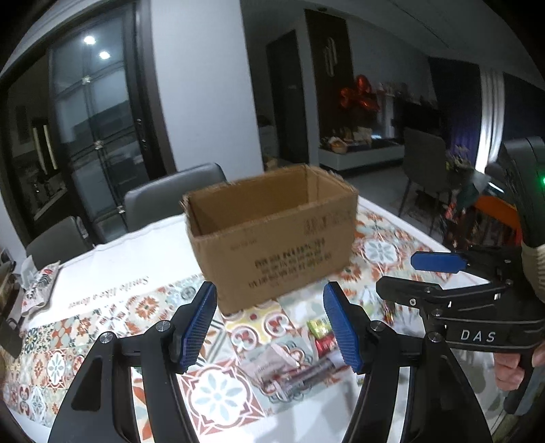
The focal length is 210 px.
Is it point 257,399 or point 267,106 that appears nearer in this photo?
point 257,399

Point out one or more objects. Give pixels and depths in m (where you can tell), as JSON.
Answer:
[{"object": "clear wrapped pack", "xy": [290, 371]}, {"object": "open brown cardboard box", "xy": [273, 235], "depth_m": 0.249}, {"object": "crumpled printed bag", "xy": [37, 286]}]

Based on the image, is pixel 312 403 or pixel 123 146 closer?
pixel 312 403

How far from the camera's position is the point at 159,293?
13.90 inches

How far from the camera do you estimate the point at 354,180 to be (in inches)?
96.38

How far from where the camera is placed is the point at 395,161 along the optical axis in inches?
105.35

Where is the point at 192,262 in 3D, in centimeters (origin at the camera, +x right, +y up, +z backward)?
(-16.6, -6.6, -42.2)

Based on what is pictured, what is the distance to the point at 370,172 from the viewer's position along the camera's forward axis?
2.63 meters

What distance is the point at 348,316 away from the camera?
8.6 centimetres

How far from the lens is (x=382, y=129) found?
2.64m

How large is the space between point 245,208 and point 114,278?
36.6 centimetres

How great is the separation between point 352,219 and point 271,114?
11.896ft

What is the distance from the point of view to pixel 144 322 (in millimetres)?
298

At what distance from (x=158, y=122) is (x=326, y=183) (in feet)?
3.87

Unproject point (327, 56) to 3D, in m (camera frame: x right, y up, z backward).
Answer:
(0.684, 2.086, -1.771)

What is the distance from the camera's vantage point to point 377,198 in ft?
6.63

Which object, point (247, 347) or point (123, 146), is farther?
point (123, 146)

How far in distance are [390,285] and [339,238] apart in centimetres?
17.3
